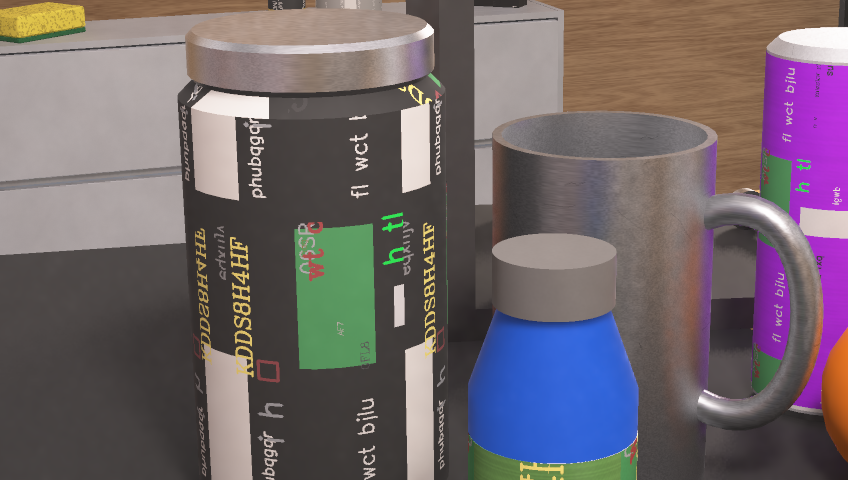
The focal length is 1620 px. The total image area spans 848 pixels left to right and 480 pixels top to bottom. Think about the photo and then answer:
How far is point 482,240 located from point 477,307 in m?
0.096

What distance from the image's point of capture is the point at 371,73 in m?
0.460

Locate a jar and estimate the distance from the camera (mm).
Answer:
(316, 245), 466 mm

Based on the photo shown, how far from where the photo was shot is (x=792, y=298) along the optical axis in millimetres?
494

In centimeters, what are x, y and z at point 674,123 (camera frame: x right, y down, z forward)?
(8.2, -3.8, 53.2)

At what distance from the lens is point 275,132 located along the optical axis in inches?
17.99

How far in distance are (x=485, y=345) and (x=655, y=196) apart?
0.363ft

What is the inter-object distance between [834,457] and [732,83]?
2723mm

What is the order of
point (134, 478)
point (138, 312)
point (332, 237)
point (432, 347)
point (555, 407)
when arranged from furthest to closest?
point (138, 312), point (134, 478), point (432, 347), point (332, 237), point (555, 407)

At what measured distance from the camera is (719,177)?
3.251 metres

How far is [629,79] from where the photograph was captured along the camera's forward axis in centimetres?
313.1

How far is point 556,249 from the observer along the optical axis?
392 millimetres

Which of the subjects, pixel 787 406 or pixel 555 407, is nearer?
pixel 555 407

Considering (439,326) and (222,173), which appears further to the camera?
(439,326)

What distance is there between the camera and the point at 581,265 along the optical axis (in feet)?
1.243

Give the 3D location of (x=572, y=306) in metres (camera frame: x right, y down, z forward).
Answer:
(0.035, 0.016, 0.379)

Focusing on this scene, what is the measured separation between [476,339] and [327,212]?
0.211m

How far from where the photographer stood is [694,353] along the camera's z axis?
20.05 inches
